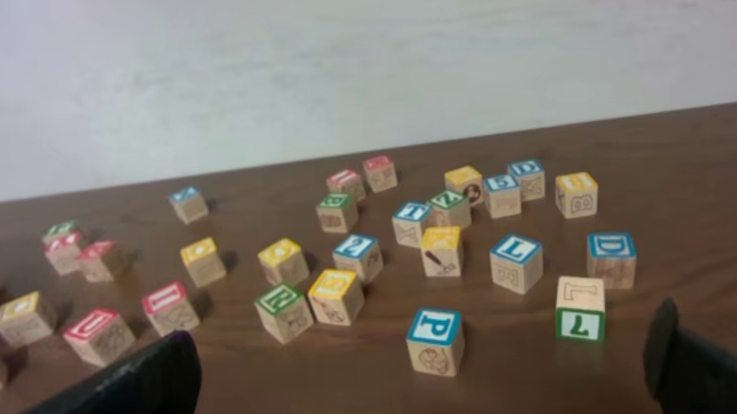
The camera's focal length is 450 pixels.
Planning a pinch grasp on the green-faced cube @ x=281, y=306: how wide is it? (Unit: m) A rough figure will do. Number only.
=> 0.04
